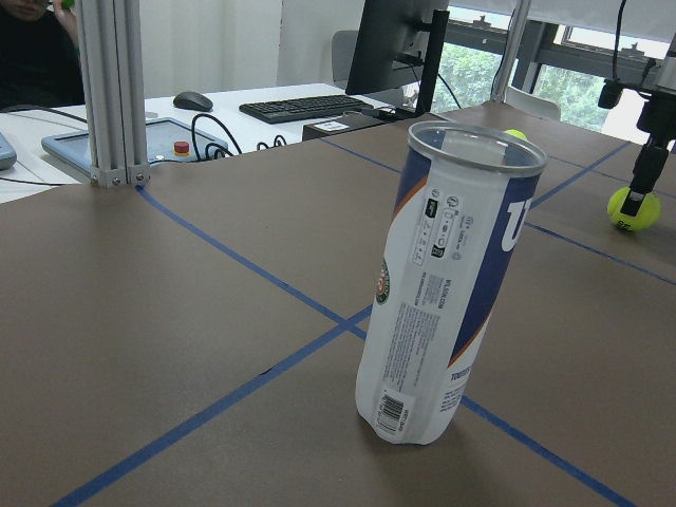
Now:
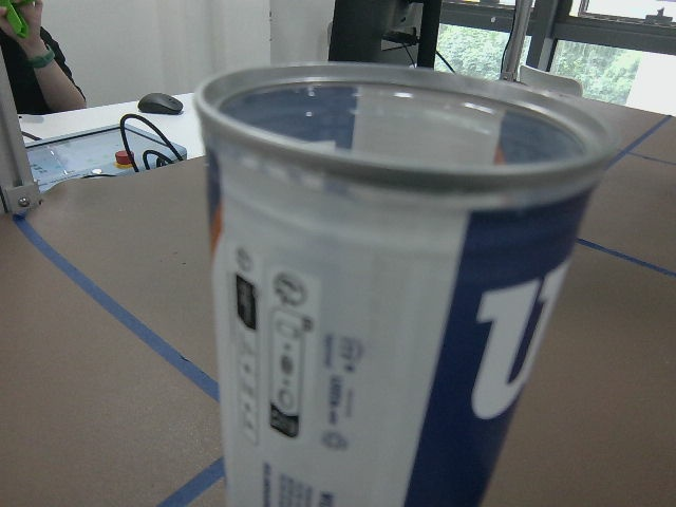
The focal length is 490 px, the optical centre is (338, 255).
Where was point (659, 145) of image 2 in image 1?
[616, 165]
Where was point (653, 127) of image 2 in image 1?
[613, 151]
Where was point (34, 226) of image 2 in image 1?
[151, 194]
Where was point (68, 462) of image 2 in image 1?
[231, 330]
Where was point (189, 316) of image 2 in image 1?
[280, 259]
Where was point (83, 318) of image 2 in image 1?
[210, 256]
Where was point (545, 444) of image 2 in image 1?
[514, 341]
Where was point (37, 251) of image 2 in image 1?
[160, 212]
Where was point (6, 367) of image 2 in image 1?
[171, 280]
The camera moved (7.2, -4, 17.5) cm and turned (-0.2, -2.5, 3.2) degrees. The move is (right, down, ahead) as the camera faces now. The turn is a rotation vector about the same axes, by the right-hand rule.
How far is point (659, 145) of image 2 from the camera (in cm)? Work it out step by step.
In image 1: (616, 165)
Lens distortion: small
With the camera's turn undone = (616, 165) rotated by (0.2, 2.5, -3.2) degrees = (639, 144)
Disparity in x = 639 - 659 = -20 px
Pixels from centre = 639 - 338 = 301 px
Depth = (focal length * move right - pixels from centre * move ahead) / disparity = (490 * 7.2 - 301 * 17.5) / (-20) = (3528 - 5267.5) / (-20) = -1739.5 / (-20) = 87.0 cm
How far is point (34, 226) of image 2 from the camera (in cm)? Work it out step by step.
In image 1: (151, 194)
Lens distortion: small
With the camera's turn undone = (151, 194) rotated by (0.2, 2.5, -3.2) degrees = (172, 203)
Disparity in x = 172 - 34 = 138 px
Pixels from centre = 172 - 338 = -166 px
Depth = (focal length * move right - pixels from centre * move ahead) / disparity = (490 * 7.2 - (-166) * 17.5) / 138 = (3528 - (-2905)) / 138 = 6433 / 138 = 46.6 cm
